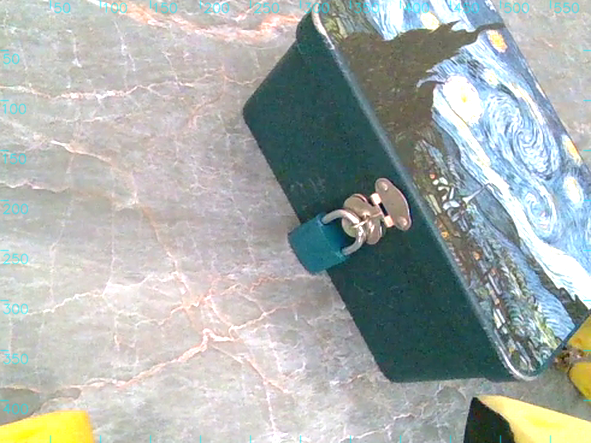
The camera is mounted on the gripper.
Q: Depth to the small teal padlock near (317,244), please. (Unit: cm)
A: 22.3 centimetres.
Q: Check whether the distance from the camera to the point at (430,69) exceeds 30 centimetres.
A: No.
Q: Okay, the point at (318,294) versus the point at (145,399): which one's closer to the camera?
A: Going with the point at (145,399).
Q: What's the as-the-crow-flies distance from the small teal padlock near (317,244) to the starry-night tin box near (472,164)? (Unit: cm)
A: Close to 7.6 centimetres.
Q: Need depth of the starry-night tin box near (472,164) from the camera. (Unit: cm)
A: The depth is 20.7 centimetres.
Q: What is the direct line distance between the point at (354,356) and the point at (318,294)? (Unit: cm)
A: roughly 3.6 centimetres
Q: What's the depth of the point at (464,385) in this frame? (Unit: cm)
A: Close to 26.4 centimetres.
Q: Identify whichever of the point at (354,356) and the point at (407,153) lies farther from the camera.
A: The more distant is the point at (354,356).
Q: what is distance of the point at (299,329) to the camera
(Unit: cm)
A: I'd say 22.3 centimetres.
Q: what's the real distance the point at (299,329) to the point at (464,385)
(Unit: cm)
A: About 10.9 centimetres.
